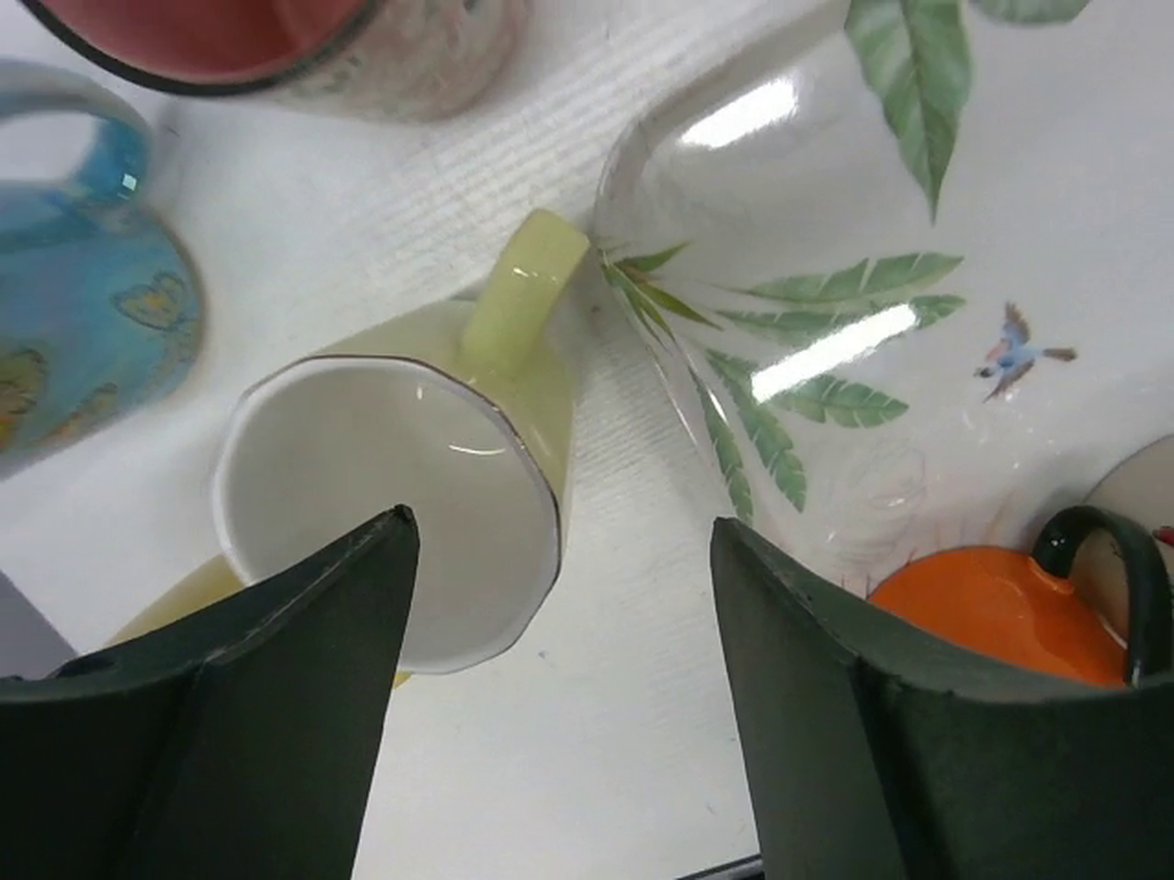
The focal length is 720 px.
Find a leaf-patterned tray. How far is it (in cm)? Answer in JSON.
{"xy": [886, 255], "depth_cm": 23.6}
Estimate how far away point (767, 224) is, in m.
0.237
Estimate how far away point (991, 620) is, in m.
0.238
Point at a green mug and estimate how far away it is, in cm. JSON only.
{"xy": [470, 380], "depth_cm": 15.6}
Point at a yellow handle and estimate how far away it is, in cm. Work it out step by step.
Pixel: (536, 266)
Edges: (479, 371), (562, 219)
Span in pixels = sqrt((562 - 479)^2 + (371 - 219)^2) = 173 px
True span ≈ 3.8 cm
Distance from the camera = focal length * true span / span in pixels = 720 * 3.8 / 173 = 15.8 cm
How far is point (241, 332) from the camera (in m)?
0.272
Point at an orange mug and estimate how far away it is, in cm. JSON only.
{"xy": [1000, 604], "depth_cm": 24.4}
